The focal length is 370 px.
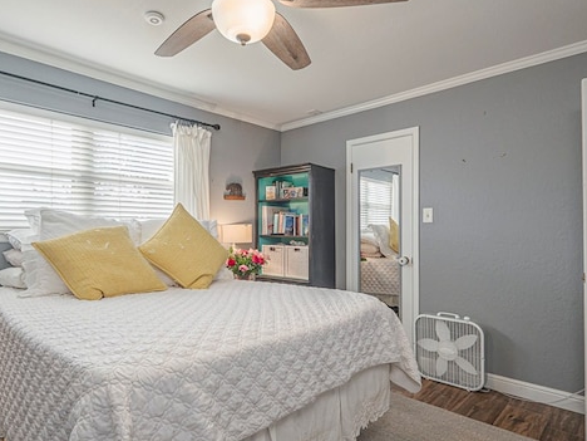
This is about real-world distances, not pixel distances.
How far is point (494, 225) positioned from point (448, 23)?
152cm

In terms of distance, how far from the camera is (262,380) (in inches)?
51.3

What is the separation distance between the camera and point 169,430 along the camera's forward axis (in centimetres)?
103

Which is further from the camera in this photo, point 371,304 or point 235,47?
point 235,47

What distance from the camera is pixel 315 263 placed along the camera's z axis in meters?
3.69

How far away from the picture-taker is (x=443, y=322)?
10.1ft

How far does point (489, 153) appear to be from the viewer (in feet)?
9.85

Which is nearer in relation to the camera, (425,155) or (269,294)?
(269,294)

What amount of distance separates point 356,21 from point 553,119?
5.22ft

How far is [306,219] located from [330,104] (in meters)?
1.17

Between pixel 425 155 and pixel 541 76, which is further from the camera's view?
pixel 425 155

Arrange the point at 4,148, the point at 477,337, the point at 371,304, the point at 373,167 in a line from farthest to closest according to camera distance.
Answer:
the point at 373,167 → the point at 477,337 → the point at 4,148 → the point at 371,304

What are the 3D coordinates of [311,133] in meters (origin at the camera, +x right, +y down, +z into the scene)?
(0.19, -0.97, 4.21)

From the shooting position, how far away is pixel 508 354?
9.52 feet

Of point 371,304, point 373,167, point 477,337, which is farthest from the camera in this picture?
point 373,167

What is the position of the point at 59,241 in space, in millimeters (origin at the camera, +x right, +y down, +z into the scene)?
(-1358, 123, 2097)

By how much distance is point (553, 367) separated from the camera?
2.71m

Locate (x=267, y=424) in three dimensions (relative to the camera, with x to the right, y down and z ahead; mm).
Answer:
(-92, 701, 1301)

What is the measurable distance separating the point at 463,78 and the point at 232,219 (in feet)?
8.06

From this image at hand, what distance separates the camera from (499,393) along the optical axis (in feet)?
9.45

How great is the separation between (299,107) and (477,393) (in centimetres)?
292

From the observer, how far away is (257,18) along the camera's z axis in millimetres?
1568

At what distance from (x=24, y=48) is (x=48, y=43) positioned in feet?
0.59
